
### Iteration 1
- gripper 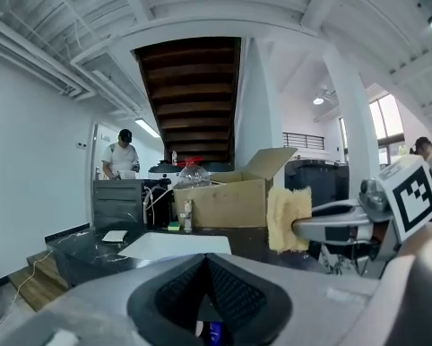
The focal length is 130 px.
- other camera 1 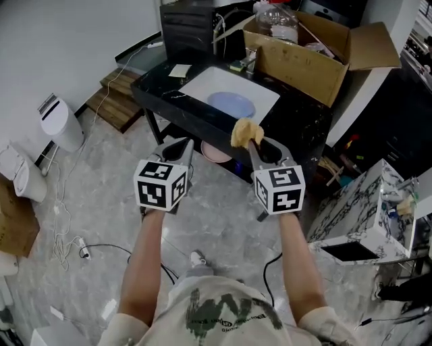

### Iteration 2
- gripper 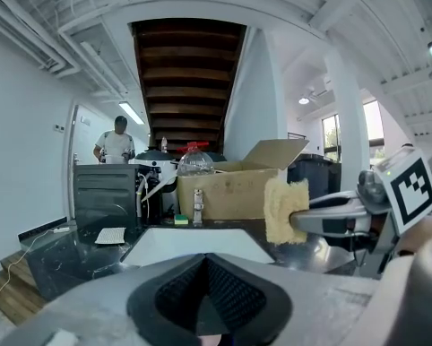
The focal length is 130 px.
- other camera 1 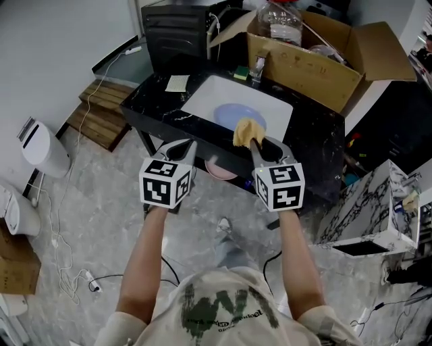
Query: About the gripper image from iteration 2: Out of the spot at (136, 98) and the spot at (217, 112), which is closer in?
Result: the spot at (217, 112)
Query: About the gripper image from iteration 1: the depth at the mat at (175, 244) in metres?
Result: 0.54 m
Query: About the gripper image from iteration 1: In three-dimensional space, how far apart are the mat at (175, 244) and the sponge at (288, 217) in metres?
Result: 0.53 m
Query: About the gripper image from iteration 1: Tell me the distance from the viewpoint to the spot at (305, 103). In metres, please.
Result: 3.04 m
